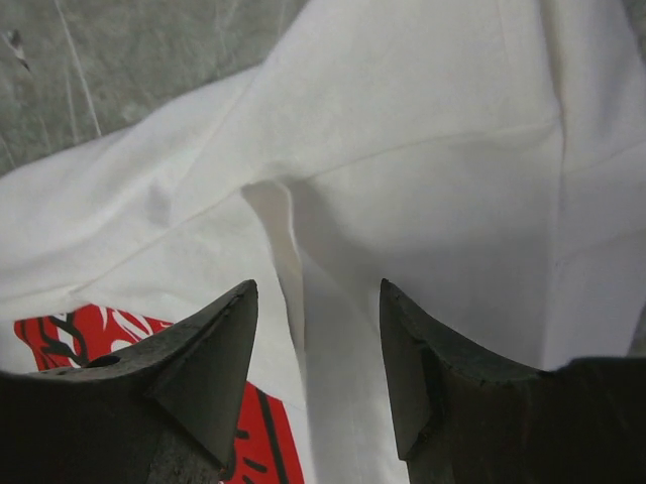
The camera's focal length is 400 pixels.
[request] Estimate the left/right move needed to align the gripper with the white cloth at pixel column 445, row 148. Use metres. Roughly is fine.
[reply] Estimate: 0.04 metres to the right.
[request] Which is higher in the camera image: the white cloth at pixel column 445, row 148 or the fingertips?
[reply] The white cloth at pixel column 445, row 148 is higher in the camera image.
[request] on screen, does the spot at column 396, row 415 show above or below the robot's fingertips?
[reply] The spot at column 396, row 415 appears below the robot's fingertips in the picture.
